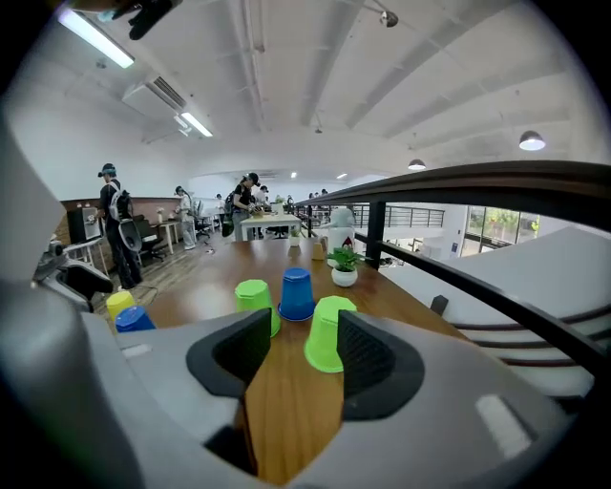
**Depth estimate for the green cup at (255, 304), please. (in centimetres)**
18.5 cm

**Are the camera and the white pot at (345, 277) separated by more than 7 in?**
yep

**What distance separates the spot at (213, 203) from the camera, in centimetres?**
433.0 cm

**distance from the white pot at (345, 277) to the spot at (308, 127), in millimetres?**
4843 mm

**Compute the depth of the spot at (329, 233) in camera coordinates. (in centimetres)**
44.3 cm

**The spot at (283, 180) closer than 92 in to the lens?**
nope

